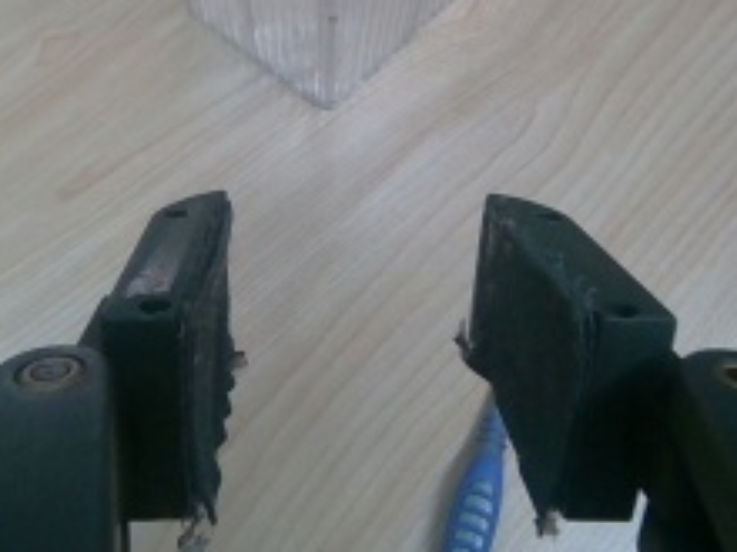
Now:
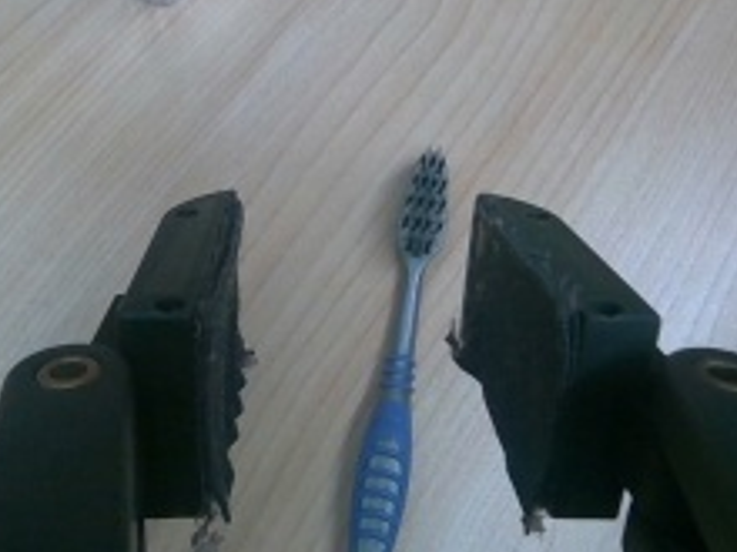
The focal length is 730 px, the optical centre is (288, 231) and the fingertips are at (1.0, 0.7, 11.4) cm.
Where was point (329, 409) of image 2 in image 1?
[430, 454]
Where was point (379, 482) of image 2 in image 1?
[472, 518]
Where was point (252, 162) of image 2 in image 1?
[385, 241]
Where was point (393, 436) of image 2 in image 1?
[488, 479]
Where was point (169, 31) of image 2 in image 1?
[328, 129]
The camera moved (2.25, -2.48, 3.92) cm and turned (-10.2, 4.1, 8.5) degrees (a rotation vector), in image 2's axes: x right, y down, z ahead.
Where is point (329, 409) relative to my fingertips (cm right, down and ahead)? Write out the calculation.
Match in image 1: (430, 454)
Lens distortion: small
Without the rotation = (430, 454) rotated by (10.2, -4.1, -8.5) degrees = (393, 298)
Parallax in y = 298 - 409 = -111 px
Pixels from centre = 298 - 231 = 67 px
Depth = (focal length * move down - pixels from centre * move ahead) / parallax = (730 * (-2.48) - 67 * 3.92) / (-111) = (-1810.4 - 262.64) / (-111) = -2073.04 / (-111) = 18.7 cm
Right of the camera = (x - centre x) * depth / focal length = (329 - 288) * 18.7 / 730 = 1.1 cm
Down from the camera = (y - centre y) * depth / focal length = (409 - 231) * 18.7 / 730 = 4.6 cm
Offset = (right, down, depth) - fingertips = (1.1, 4.6, 18.7) - (1.0, 0.7, 11.4) = (0.1, 3.9, 7.3) cm
Between the fingers? no
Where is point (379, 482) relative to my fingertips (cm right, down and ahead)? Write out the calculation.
Match in image 1: (472, 518)
Lens distortion: small
Without the rotation = (472, 518) rotated by (10.2, -4.1, -8.5) degrees = (438, 349)
Parallax in y = 349 - 482 = -133 px
Pixels from centre = 349 - 231 = 118 px
Depth = (focal length * move down - pixels from centre * move ahead) / parallax = (730 * (-2.48) - 118 * 3.92) / (-133) = (-1810.4 - 462.56) / (-133) = -2272.96 / (-133) = 17.1 cm
Right of the camera = (x - centre x) * depth / focal length = (379 - 288) * 17.1 / 730 = 2.1 cm
Down from the camera = (y - centre y) * depth / focal length = (482 - 231) * 17.1 / 730 = 5.9 cm
Offset = (right, down, depth) - fingertips = (2.1, 5.9, 17.1) - (1.0, 0.7, 11.4) = (1.1, 5.2, 5.7) cm
Between the fingers? no
